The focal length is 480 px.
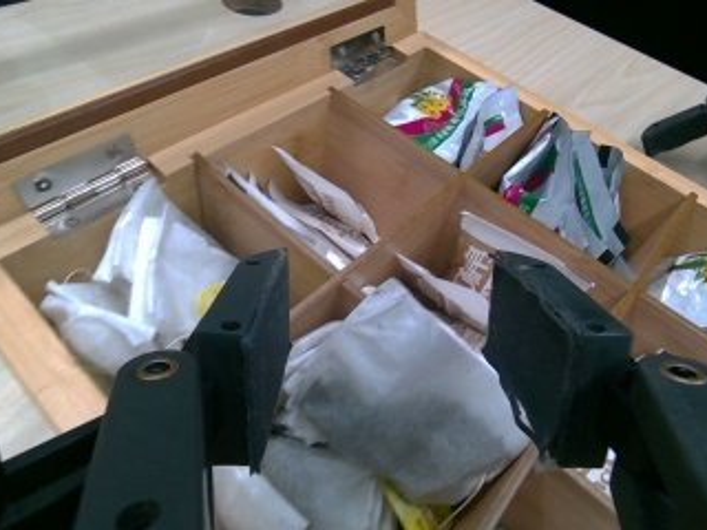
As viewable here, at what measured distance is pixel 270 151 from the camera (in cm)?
19.4

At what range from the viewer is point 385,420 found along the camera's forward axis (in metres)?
0.114

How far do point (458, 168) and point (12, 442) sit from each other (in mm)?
199

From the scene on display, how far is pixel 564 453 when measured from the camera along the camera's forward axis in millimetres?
77

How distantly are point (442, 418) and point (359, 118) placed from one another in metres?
0.133

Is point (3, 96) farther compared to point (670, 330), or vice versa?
point (3, 96)

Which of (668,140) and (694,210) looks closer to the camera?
(694,210)

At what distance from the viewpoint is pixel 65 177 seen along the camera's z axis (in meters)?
0.150

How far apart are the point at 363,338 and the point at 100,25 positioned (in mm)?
359

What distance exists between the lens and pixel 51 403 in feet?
0.366

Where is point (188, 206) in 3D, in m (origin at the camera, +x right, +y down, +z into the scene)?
(-0.061, -0.022, 0.176)

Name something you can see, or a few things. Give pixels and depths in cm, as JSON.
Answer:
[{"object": "teabag", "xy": [403, 398], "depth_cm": 11.2}]

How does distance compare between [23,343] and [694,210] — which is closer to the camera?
[23,343]

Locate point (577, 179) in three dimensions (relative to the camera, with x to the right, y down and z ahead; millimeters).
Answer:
(87, -33, 186)

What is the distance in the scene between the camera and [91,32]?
342 mm

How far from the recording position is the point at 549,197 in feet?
0.605

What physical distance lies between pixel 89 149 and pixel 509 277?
13.5 centimetres

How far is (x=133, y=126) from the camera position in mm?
160
